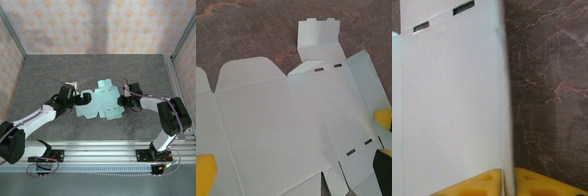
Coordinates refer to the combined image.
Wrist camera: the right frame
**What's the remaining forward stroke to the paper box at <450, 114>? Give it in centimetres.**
about 4.2 centimetres

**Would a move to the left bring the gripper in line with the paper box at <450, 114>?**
yes

